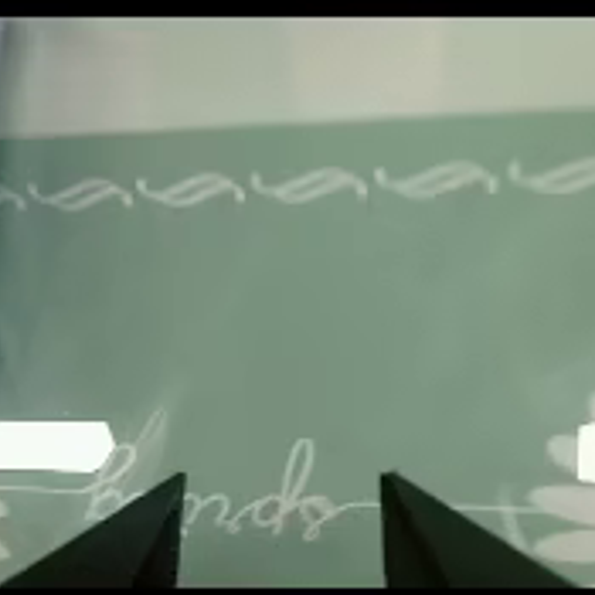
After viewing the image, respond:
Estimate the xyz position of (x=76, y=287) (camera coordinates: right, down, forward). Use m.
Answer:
(-0.073, -0.003, 0.258)

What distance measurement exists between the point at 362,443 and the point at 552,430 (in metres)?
0.06

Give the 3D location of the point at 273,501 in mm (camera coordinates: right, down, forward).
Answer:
(-9, 73, 276)

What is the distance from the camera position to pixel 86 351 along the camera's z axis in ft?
0.88

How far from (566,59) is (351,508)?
156 millimetres

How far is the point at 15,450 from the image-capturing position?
29.4cm

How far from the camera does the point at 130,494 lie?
290 millimetres

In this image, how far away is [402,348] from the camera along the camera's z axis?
0.793 ft

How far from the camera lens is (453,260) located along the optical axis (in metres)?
0.23

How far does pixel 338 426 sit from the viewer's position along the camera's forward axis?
0.26 meters

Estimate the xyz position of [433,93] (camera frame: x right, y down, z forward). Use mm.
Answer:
(36, -54, 212)

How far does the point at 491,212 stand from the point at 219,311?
0.09 meters

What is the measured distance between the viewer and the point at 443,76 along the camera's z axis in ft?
0.69

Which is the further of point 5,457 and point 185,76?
point 5,457

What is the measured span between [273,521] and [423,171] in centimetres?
13.8

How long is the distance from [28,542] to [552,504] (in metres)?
0.21

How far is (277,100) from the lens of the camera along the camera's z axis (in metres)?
0.22

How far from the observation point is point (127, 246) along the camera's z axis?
248 millimetres

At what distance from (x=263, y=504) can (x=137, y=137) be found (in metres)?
0.14
